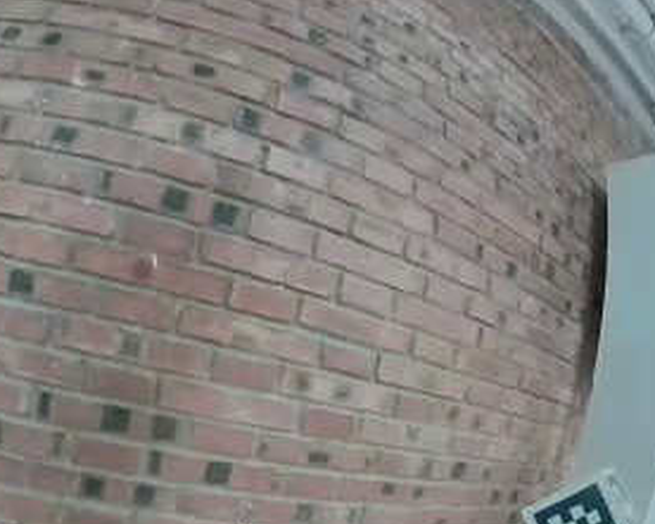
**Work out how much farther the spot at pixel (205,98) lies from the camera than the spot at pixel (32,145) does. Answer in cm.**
13.9 cm farther.

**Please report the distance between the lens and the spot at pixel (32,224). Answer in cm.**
I'd estimate 42.9 cm.

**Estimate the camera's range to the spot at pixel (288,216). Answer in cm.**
Close to 61.6 cm.

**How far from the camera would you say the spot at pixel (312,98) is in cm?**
It's 67.9 cm away.

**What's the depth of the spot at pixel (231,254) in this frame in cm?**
Roughly 56.0 cm from the viewpoint.

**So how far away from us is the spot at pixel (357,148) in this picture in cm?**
About 70.5 cm.

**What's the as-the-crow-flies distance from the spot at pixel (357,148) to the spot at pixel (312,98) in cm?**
Approximately 12.3 cm.

